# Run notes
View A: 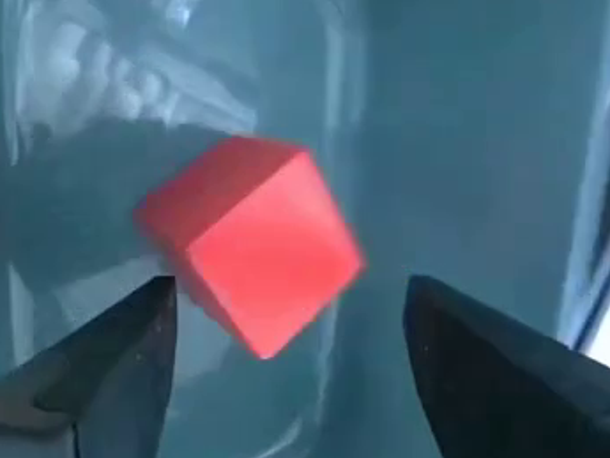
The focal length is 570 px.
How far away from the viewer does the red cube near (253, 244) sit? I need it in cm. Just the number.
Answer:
10.8
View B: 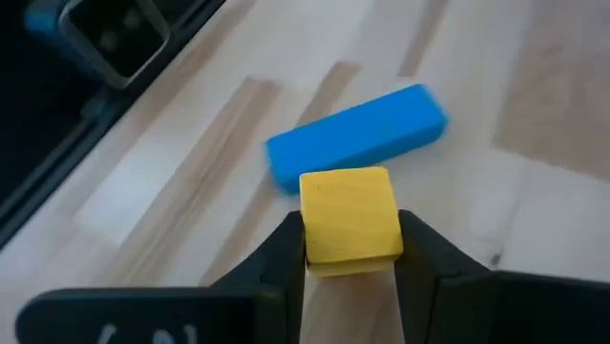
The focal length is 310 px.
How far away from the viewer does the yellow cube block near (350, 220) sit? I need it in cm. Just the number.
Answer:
9.4
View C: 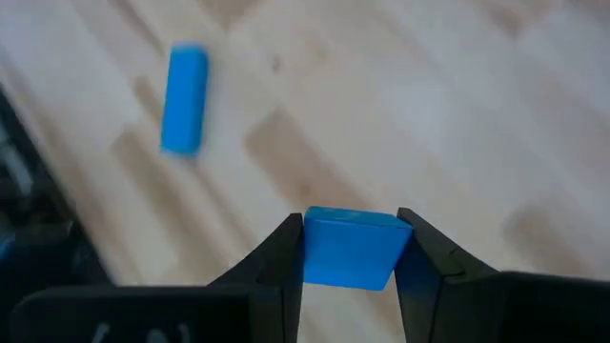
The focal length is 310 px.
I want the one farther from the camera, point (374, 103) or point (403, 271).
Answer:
point (374, 103)
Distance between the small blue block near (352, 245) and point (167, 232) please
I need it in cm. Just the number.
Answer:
18.0
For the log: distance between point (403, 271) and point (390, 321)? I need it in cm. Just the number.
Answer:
12.9
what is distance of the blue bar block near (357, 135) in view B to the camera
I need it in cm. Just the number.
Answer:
13.0
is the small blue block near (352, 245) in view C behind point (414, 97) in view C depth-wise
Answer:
no
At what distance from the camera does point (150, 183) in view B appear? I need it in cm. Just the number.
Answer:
14.8
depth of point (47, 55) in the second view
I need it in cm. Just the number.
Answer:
20.3
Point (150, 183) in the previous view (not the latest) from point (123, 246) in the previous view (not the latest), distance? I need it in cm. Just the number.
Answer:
3.0
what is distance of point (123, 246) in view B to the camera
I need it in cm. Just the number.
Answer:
13.5
